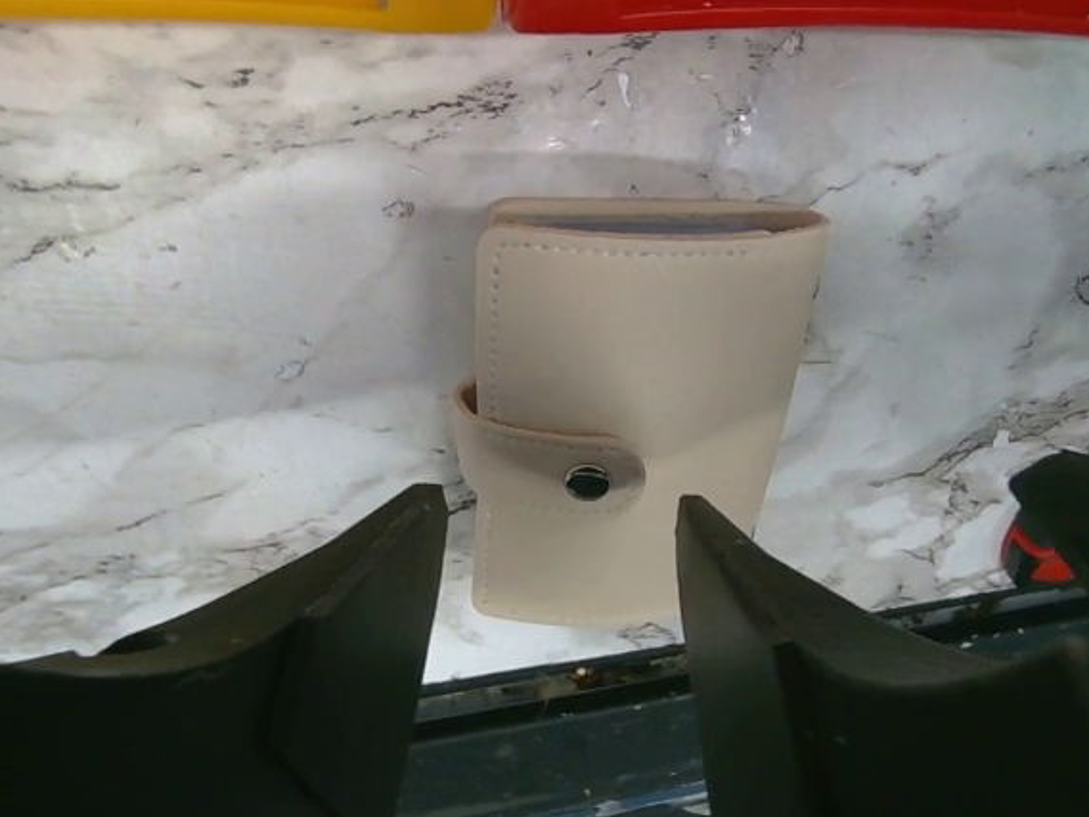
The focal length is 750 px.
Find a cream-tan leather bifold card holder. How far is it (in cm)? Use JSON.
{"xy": [642, 322], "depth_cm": 15.1}
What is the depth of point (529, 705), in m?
0.259
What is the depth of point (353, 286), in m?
0.158
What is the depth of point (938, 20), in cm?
12.2
